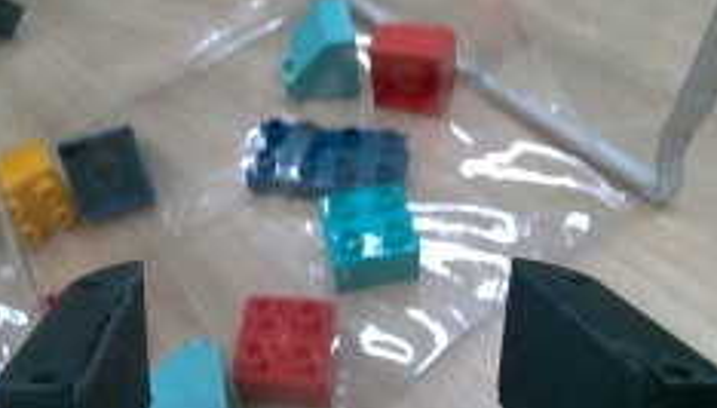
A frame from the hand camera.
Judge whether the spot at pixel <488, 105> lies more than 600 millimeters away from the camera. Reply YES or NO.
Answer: NO
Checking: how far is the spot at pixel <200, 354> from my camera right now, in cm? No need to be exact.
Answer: 20 centimeters
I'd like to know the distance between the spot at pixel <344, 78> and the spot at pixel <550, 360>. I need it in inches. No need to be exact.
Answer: 9 inches
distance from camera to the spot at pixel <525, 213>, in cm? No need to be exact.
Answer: 27 centimeters
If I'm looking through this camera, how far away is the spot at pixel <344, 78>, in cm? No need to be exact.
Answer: 31 centimeters
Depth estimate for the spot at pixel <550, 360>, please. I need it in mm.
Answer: 92 millimeters
